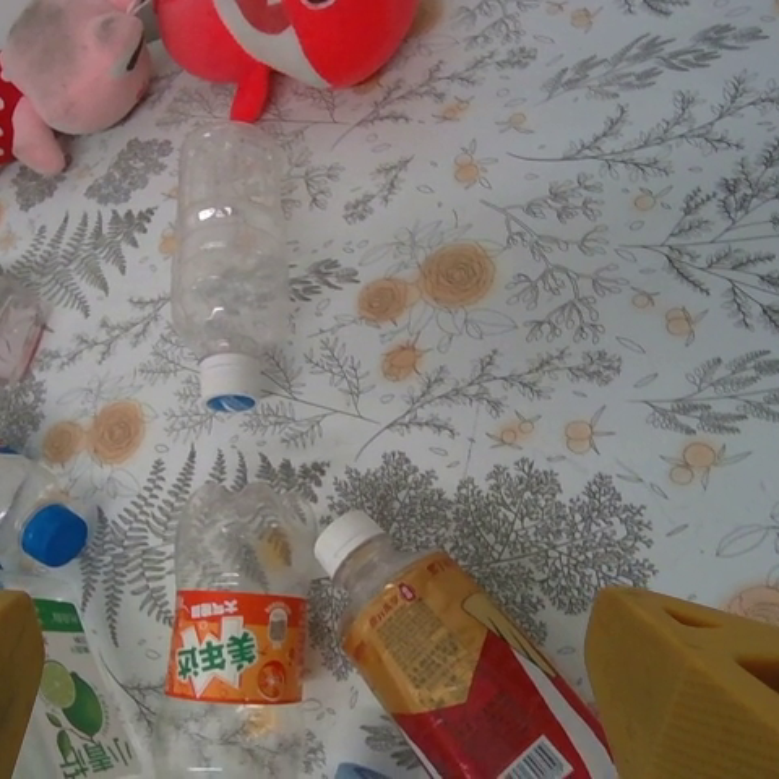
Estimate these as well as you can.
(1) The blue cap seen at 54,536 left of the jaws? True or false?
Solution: True.
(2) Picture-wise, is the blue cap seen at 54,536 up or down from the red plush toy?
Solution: Down.
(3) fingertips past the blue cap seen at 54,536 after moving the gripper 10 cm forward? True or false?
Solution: False.
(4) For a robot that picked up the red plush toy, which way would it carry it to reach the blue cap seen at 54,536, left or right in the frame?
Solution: Left.
